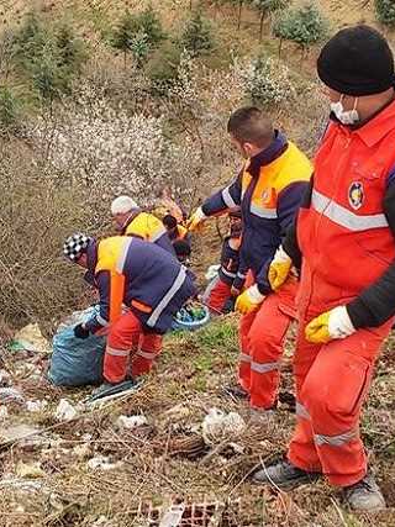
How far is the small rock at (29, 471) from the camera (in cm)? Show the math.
Edge pixels: (16, 472), (45, 472)
Physical size ~ 12.9 cm
Size in the image = 45 - 16 = 29 px
Focal length ~ 860 px
Distance from the camera = focal length * physical size / size in the image = 860 * 12.9 / 29 = 382.6 cm
